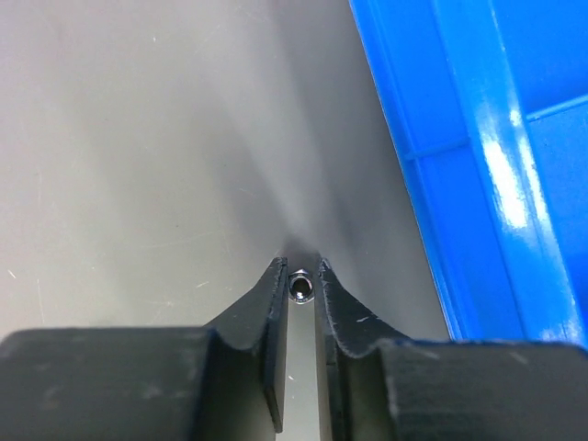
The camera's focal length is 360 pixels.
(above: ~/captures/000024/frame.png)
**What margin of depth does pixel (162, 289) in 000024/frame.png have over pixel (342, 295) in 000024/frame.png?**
About 55 millimeters.

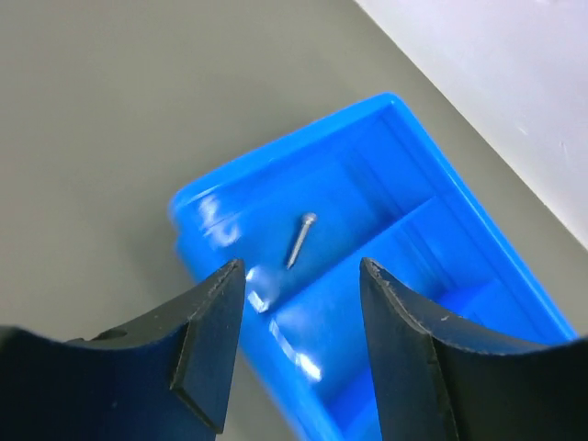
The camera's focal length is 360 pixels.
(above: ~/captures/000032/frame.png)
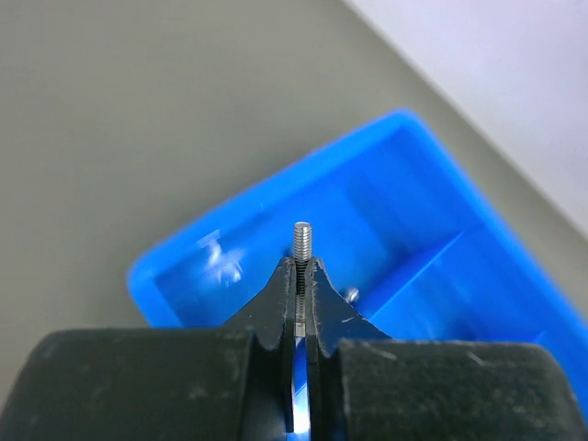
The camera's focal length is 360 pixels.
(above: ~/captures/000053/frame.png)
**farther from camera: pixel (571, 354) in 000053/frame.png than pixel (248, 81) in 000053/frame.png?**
no

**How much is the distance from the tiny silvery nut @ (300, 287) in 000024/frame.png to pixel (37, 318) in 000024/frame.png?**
About 122 millimeters apart.

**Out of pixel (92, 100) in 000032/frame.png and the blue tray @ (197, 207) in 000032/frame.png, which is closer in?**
The blue tray @ (197, 207) in 000032/frame.png is closer.

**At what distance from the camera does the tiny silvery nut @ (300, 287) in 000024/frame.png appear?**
It's about 151 millimeters away.

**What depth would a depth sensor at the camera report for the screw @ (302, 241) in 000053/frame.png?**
Looks like 136 millimeters.

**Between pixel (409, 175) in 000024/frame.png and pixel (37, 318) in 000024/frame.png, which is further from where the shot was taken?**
Pixel (37, 318) in 000024/frame.png is further.

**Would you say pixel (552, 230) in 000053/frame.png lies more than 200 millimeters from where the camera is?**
yes

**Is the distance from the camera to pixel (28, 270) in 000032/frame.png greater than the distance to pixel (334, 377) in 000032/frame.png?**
no

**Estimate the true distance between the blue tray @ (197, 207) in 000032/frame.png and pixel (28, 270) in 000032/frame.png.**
Close to 128 millimeters.

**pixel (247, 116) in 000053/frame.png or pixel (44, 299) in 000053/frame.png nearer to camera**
Pixel (44, 299) in 000053/frame.png, by the look of it.

